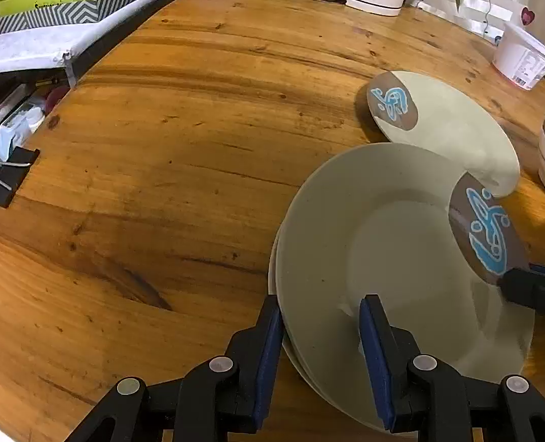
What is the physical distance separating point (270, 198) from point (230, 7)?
30.6 centimetres

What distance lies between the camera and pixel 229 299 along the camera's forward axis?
0.483 ft

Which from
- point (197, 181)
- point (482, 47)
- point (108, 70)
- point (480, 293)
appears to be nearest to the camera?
point (480, 293)

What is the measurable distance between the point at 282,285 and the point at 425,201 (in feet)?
0.328

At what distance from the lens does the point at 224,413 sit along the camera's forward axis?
0.066m

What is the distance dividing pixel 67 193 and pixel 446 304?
23.0 cm

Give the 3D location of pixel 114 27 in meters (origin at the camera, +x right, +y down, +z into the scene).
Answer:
(-0.230, -0.264, 0.330)

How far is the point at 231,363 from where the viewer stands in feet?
0.258

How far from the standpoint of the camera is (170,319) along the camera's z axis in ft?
0.454

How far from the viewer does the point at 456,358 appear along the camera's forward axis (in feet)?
0.399

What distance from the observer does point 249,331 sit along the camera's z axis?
0.318ft

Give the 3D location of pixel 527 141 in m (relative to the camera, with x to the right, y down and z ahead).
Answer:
(0.295, -0.098, 0.268)

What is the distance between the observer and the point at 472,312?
0.135m

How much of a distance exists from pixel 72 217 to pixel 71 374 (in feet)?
0.293

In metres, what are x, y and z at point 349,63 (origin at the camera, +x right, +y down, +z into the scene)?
(0.073, -0.160, 0.280)

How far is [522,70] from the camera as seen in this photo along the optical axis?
335mm

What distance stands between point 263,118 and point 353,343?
16.3cm

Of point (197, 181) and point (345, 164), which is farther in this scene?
point (197, 181)

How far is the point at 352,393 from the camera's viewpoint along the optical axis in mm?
102

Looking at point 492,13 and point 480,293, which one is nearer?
point 480,293

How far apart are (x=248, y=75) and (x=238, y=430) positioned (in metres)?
0.251

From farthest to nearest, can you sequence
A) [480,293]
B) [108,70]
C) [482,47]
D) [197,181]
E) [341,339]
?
[482,47] > [108,70] > [197,181] > [480,293] > [341,339]

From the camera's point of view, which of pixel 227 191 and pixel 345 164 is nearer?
pixel 345 164
